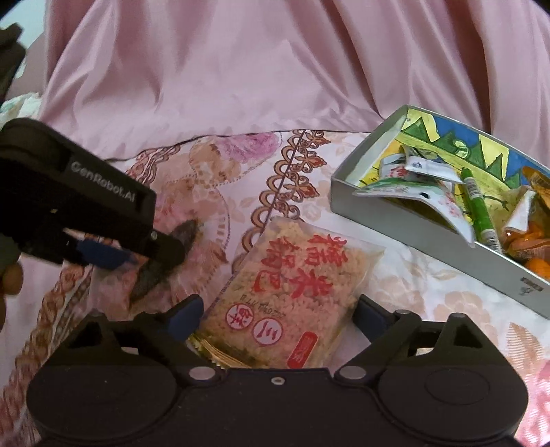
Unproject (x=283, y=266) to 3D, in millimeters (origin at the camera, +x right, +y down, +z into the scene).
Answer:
(3, 18, 153)

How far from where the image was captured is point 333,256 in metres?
0.15

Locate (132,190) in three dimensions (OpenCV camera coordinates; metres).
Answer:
(-0.062, -0.020, 0.096)

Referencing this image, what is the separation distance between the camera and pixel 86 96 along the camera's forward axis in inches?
11.76

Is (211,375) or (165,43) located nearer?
(211,375)

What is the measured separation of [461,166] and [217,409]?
0.35 m

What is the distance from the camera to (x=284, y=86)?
370 mm

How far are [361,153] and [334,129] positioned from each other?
0.11 metres

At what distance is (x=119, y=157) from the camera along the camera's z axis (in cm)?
28.5

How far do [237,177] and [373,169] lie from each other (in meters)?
0.14

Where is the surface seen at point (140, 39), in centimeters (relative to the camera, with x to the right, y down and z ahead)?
(-22.2, -32.0, 27.7)

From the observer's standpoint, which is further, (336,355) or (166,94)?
(166,94)

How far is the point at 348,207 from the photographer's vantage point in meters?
0.20

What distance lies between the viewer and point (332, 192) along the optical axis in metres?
0.21

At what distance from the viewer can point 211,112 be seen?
347 mm

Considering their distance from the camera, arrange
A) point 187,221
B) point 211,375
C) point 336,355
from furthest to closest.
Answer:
1. point 187,221
2. point 336,355
3. point 211,375

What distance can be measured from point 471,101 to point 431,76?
3.28 inches

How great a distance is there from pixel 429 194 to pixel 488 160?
0.24 meters

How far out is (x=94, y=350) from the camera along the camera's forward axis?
54 millimetres

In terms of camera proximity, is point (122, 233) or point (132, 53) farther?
point (132, 53)

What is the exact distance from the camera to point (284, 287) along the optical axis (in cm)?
14.5

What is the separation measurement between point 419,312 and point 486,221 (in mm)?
115

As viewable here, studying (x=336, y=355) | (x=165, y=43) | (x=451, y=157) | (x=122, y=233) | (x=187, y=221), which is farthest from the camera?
(x=165, y=43)
